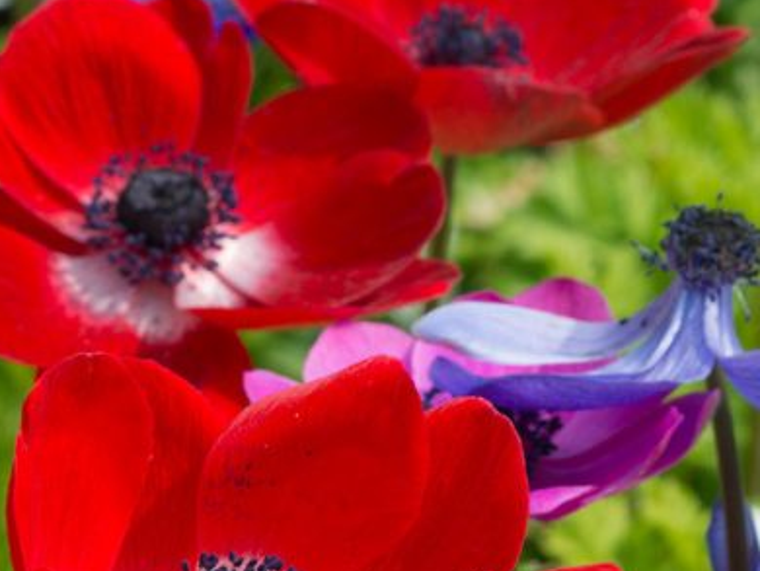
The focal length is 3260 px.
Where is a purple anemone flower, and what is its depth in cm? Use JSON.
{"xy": [542, 431], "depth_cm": 39.0}
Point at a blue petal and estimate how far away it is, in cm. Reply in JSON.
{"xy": [612, 380], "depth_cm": 36.0}
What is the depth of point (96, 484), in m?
0.36
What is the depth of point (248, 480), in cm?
36.9
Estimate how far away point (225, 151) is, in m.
0.44
